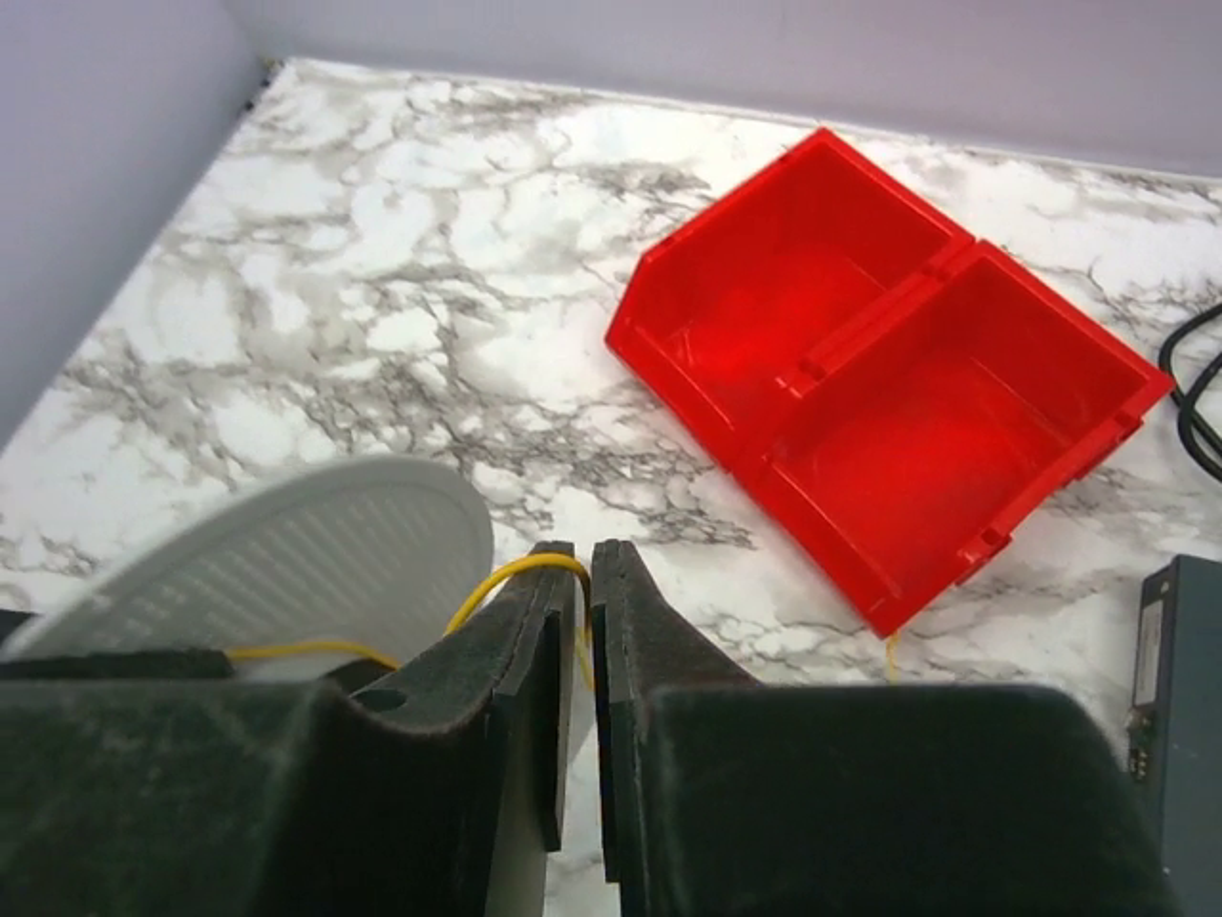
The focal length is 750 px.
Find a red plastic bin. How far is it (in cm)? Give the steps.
Position in the image: (892, 386)
Endpoints: (729, 193), (1028, 512)
Apparent size = √((1028 − 729)² + (512 − 193)²) = 437 px
Physical size ≈ 23.9 cm
Distance = focal length × physical size ÷ apparent size = 750 × 23.9 ÷ 437 = 41.0 cm
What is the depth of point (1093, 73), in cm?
46.7
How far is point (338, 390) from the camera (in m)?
0.53
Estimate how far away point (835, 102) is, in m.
0.55
